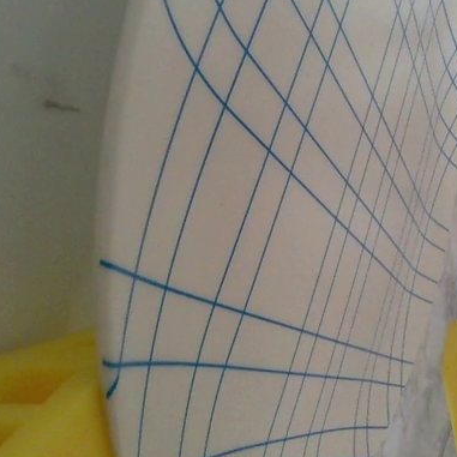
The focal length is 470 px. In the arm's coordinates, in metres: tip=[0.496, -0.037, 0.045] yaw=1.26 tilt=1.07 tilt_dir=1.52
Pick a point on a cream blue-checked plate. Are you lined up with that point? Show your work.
Cream blue-checked plate: pixel (283, 145)
Going straight down, the gripper lands at: (189, 303)
Error right in the image ≈ 0.041 m
Error up in the image ≈ 0.031 m
Image right, in the arm's axes = (cos(yaw), sin(yaw)) = (cos(1.26), sin(1.26)) = (0.306, 0.952)
Image up, in the arm's axes = (-sin(yaw), cos(yaw)) = (-0.952, 0.306)
Move = error right × image right + error up × image up = 0.041 × (0.306, 0.952) + 0.031 × (-0.952, 0.306) = (-0.017, 0.049) m
New position = tip + move = (0.496, -0.037) + (-0.017, 0.049) = (0.479, 0.012) m
Distance to move = √((-0.017)² + 0.049²) = 0.052 m
Lined up (within 0.02 m)? 0.052 ≥ 0.02, so no
